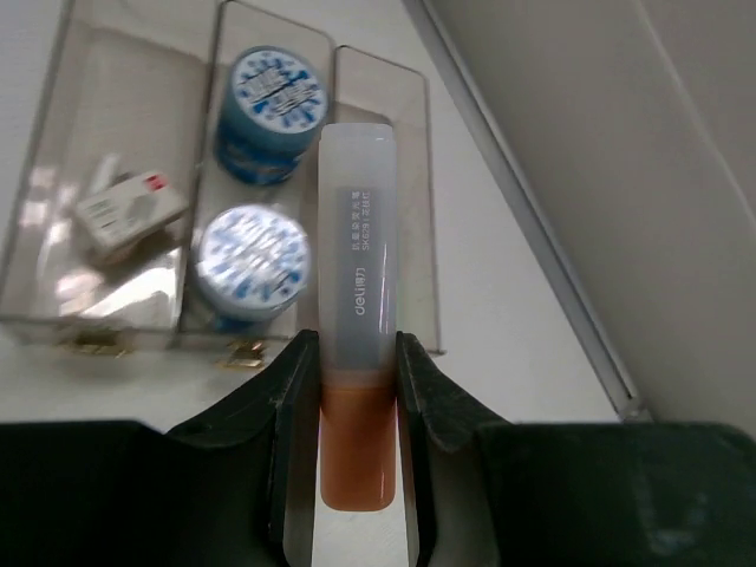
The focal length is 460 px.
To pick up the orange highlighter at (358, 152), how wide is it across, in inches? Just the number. 0.8
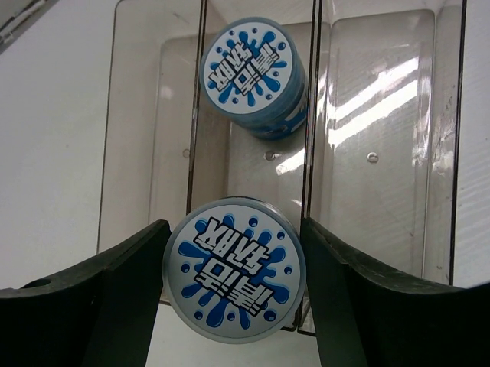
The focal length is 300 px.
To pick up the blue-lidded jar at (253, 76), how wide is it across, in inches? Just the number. 2.2
